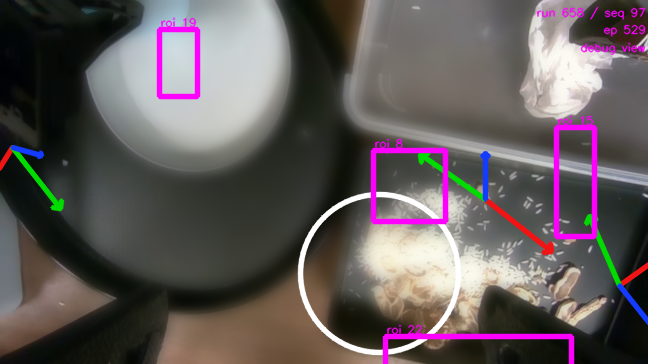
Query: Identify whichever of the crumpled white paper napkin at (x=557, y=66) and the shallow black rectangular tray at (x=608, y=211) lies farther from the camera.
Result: the shallow black rectangular tray
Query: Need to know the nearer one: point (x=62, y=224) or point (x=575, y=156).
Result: point (x=575, y=156)
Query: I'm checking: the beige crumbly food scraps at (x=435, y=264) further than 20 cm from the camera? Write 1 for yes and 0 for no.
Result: 1
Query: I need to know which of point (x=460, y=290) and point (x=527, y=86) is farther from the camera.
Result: point (x=460, y=290)
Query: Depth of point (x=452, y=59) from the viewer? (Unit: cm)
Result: 27.3 cm
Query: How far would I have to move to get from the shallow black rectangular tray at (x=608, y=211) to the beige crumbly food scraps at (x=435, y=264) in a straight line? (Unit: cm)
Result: 15.3 cm
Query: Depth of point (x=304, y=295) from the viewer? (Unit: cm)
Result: 33.1 cm
